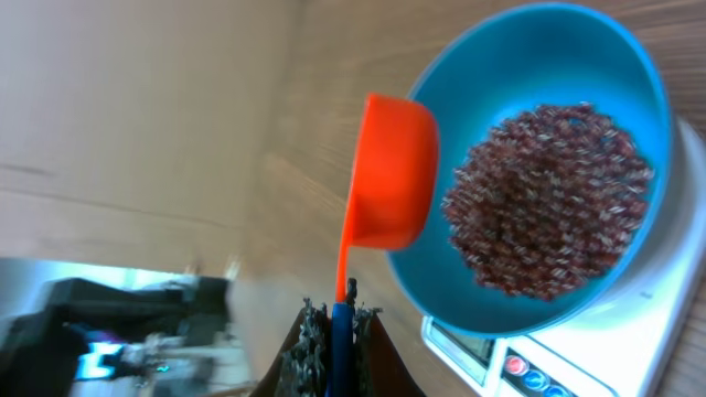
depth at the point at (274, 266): 72.2 centimeters.
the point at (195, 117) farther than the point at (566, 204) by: 66.8 centimeters.
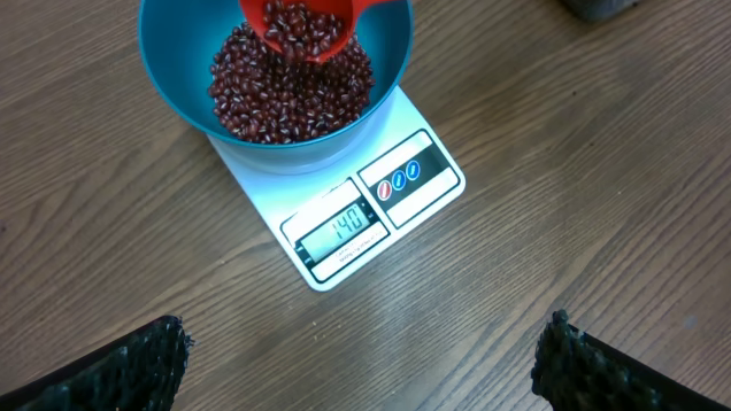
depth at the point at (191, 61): 26.8 centimeters.
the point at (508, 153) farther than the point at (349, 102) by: 5.7 centimeters.
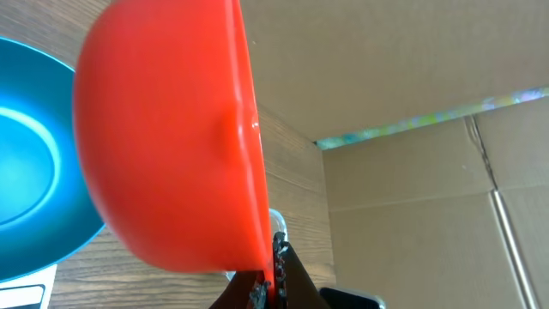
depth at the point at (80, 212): 24.8 centimeters.
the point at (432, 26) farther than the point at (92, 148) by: 42.9 centimeters.
